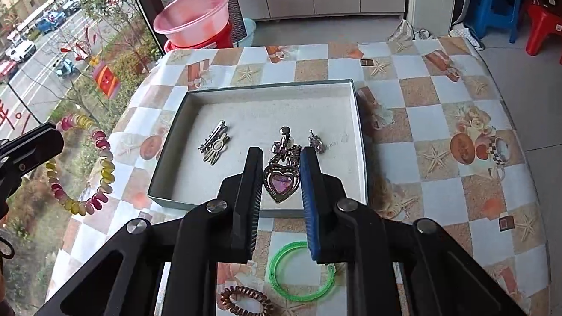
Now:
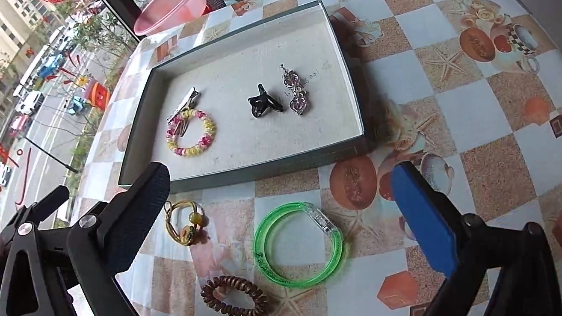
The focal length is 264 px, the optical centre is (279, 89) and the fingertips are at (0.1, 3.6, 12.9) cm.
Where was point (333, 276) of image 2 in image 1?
[323, 297]
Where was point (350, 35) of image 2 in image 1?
[368, 115]
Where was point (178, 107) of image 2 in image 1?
[210, 137]
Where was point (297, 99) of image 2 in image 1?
[318, 162]
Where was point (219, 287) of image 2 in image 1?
[233, 294]
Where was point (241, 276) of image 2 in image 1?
[253, 287]
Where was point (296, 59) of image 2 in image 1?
[320, 124]
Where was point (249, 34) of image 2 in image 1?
[283, 90]
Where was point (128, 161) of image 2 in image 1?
[157, 174]
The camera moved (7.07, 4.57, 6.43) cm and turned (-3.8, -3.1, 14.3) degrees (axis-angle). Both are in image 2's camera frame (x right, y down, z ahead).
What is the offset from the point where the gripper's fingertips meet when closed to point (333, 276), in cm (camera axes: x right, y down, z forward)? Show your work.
In image 1: (323, 297)
Lens distortion: too large to triangulate
Estimated depth ≈ 16.4 cm
Right of the camera ≈ 4.2 cm
Down from the camera ≈ 14.6 cm
From the fingertips = (right, down, depth) - fingertips = (4.2, 14.6, 16.4) - (0.1, 3.6, 12.9) = (4.1, 11.0, 3.5) cm
Between the fingers? no
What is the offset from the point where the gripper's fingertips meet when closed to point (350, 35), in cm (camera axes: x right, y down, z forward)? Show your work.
In image 1: (368, 115)
Lens distortion: too large to triangulate
Estimated depth ≈ 31.9 cm
Right of the camera ≈ 9.0 cm
Down from the camera ≈ -6.8 cm
From the fingertips = (right, down, depth) - fingertips = (9.0, -6.8, 31.9) - (0.1, 3.6, 12.9) = (8.9, -10.4, 19.0) cm
Between the fingers? no
